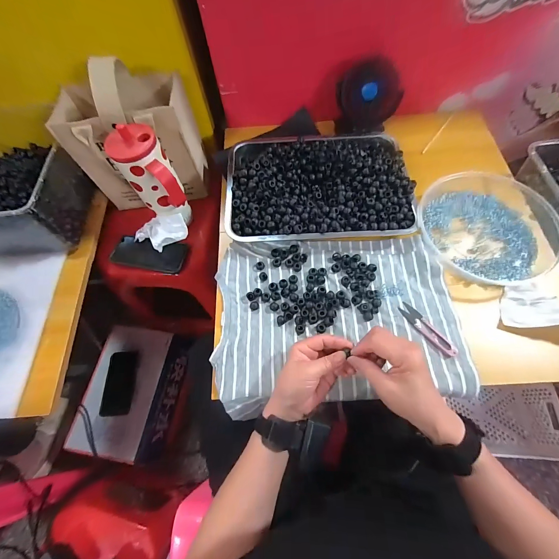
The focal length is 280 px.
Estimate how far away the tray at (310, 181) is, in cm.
53.5
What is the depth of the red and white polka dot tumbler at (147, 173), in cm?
53.3
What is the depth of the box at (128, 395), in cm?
81.5
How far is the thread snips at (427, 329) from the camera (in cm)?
43.4
